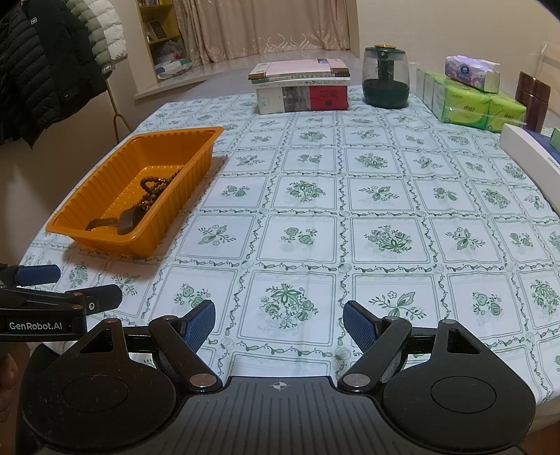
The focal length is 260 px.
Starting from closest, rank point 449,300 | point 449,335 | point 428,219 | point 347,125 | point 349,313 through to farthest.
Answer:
point 449,335
point 349,313
point 449,300
point 428,219
point 347,125

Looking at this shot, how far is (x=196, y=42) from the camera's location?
1.607 metres

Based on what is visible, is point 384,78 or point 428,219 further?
point 384,78

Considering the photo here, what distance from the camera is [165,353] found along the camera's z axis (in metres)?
0.067

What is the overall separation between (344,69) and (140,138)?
0.459m

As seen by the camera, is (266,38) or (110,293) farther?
(266,38)

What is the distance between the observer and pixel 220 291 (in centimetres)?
24.8

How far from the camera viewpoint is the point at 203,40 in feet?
5.205

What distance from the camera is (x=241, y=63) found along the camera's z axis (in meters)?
1.392

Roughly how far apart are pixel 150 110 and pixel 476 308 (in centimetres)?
190.4

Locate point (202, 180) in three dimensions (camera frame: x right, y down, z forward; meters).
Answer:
(-0.120, -0.096, 0.390)

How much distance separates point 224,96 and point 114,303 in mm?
769

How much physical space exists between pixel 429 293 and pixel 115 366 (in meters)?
0.242

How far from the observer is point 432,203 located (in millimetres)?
292

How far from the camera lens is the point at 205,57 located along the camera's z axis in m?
1.700

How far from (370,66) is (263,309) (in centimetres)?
60.3

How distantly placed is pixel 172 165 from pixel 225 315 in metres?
0.329

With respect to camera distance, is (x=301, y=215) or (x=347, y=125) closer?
(x=301, y=215)

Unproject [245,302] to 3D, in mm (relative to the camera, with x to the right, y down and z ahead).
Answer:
(-32, 56, 237)

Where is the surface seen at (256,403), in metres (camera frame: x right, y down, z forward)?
(-0.005, 0.035, 0.050)

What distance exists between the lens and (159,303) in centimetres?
24.5

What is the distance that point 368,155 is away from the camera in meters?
0.386

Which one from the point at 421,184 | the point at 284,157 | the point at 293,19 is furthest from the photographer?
the point at 293,19
